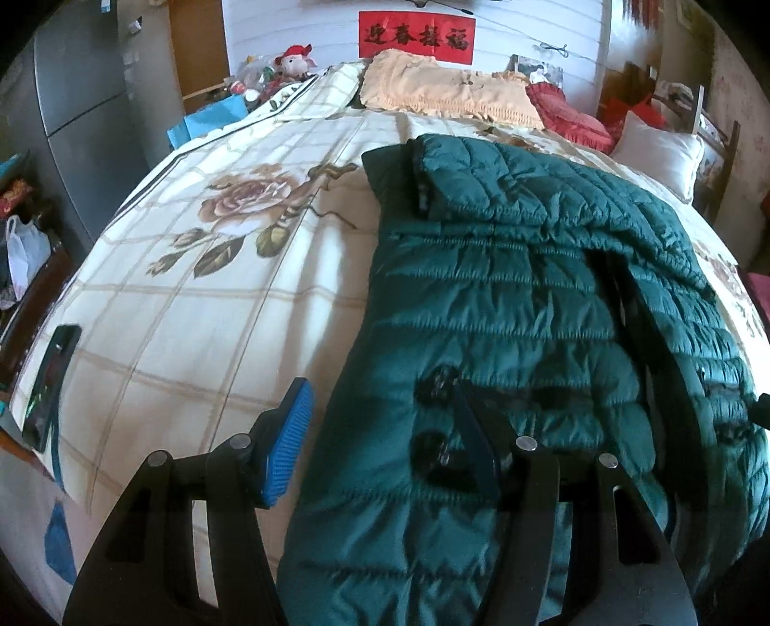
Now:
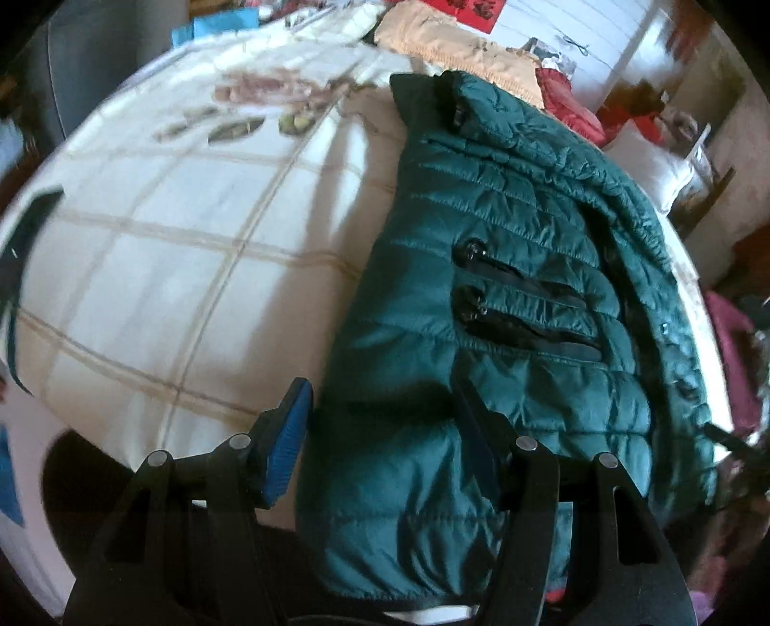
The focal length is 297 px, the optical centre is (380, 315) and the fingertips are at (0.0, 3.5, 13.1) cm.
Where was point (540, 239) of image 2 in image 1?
[535, 329]
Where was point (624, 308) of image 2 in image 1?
[646, 381]
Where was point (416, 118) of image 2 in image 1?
[384, 208]
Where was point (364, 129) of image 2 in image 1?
[339, 232]
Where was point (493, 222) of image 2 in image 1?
[471, 329]
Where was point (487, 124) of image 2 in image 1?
[456, 200]
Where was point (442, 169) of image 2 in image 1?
[412, 272]
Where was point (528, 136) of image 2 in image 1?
[511, 192]
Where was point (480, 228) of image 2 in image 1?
[452, 347]
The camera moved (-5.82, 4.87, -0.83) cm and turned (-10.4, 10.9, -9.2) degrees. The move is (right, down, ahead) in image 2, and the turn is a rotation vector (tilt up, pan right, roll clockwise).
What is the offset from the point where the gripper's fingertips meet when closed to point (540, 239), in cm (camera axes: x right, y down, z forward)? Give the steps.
Match in image 1: (535, 329)
Lens distortion: too large to triangulate
Estimated depth ≈ 20.0 cm
Right of the camera ≈ 12.3 cm
Down from the camera ≈ -5.9 cm
Offset = (right, down, depth) - fingertips = (12.3, -5.9, 20.0) - (0.0, 3.5, 13.1) = (12.3, -9.4, 6.9) cm
Between the fingers? no
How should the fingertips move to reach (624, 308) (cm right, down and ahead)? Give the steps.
Match in image 1: (646, 381)
Lens distortion: too large to triangulate
Estimated depth ≈ 18.2 cm
Right of the camera ≈ 20.0 cm
Down from the camera ≈ -0.5 cm
Offset = (right, down, depth) - fingertips = (20.0, -0.5, 18.2) - (0.0, 3.5, 13.1) = (20.0, -4.0, 5.1) cm
Between the fingers? no
